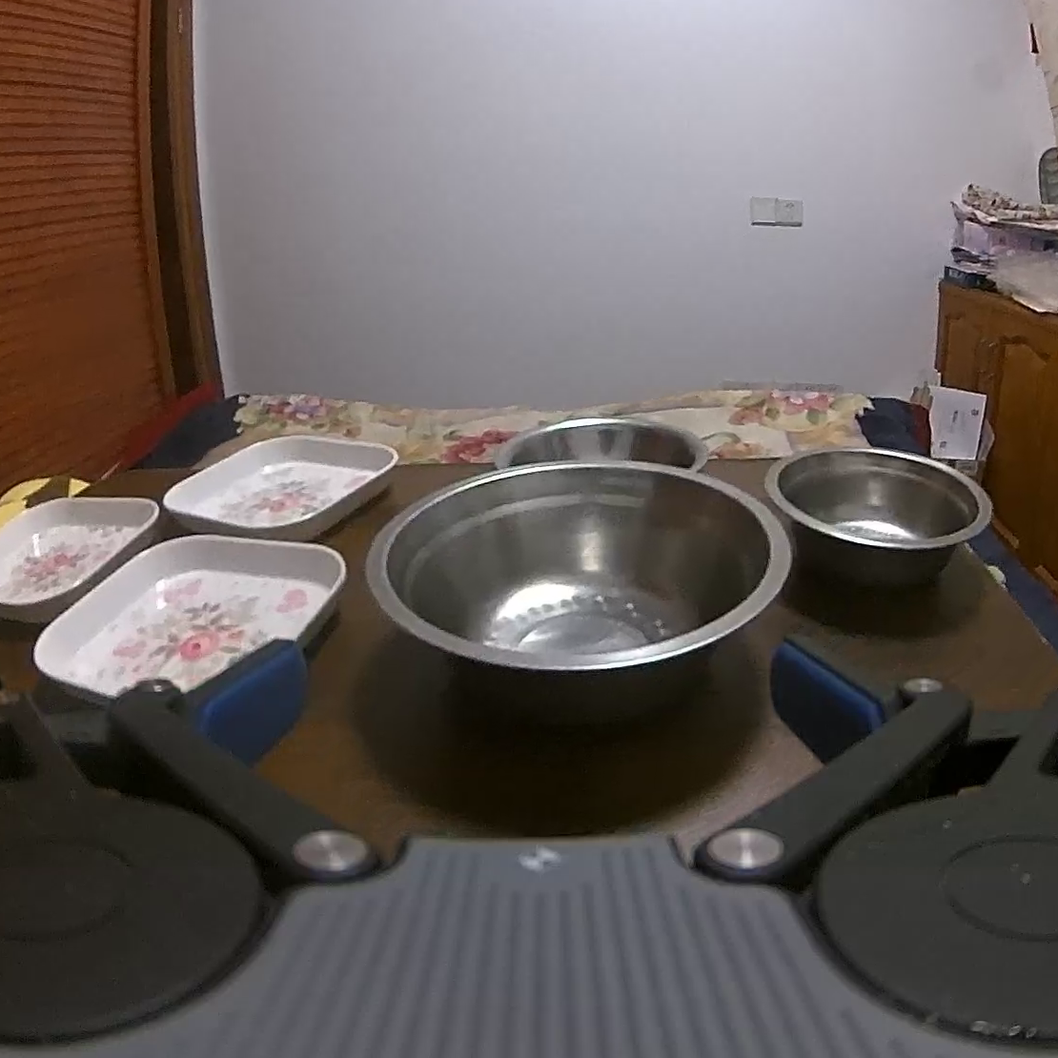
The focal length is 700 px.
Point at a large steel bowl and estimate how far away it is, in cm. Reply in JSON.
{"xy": [583, 591], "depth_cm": 34.6}
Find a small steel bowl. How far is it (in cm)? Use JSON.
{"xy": [874, 518], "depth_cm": 38.7}
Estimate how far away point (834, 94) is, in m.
1.850
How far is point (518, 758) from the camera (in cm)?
24.6
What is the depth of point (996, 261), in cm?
167.9
